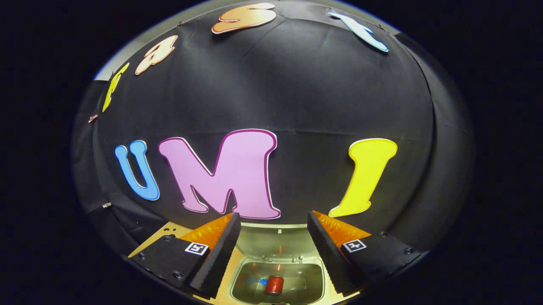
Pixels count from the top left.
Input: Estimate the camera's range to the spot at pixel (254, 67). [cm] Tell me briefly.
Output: The camera is 22.9 cm from the spot at pixel (254, 67).
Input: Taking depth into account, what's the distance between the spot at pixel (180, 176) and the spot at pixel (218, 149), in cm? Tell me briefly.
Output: I get 17.3 cm.
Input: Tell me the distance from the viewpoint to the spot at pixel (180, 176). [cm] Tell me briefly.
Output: Maybe 33.6 cm.
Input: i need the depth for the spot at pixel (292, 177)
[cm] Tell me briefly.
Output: Roughly 31.3 cm.
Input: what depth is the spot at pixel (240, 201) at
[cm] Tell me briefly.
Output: I'd estimate 35.1 cm.
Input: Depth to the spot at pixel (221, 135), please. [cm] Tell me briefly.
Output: Maybe 28.5 cm.
